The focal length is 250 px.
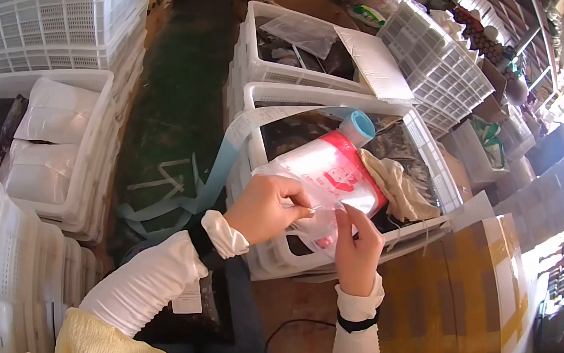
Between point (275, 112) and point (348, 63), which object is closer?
point (275, 112)

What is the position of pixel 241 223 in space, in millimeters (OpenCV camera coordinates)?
(-45, 53, 268)

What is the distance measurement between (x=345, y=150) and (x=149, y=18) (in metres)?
1.081

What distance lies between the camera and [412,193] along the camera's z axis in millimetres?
542

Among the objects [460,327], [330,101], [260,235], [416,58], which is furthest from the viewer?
[416,58]

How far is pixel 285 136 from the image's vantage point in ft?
1.730

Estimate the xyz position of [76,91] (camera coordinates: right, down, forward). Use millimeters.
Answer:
(-543, -218, 448)

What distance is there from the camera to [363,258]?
279mm

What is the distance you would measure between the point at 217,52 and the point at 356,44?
1052 mm

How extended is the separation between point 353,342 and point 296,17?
961 millimetres

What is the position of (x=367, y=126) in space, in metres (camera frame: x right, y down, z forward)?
(0.215, -0.125, 0.581)

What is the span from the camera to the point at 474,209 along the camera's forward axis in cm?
55.6

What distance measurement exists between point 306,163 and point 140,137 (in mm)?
827

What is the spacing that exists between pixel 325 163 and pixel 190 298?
0.341 meters

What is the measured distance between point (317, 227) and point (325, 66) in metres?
0.553

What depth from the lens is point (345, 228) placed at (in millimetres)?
306

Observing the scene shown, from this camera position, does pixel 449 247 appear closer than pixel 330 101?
Yes

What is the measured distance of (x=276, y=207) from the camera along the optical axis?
27.2cm

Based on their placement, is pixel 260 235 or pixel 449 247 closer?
pixel 260 235

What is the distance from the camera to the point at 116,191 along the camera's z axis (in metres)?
0.786

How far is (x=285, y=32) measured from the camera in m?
0.711

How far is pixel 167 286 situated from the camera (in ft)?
0.743

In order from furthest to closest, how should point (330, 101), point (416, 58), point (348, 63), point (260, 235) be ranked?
point (416, 58), point (348, 63), point (330, 101), point (260, 235)
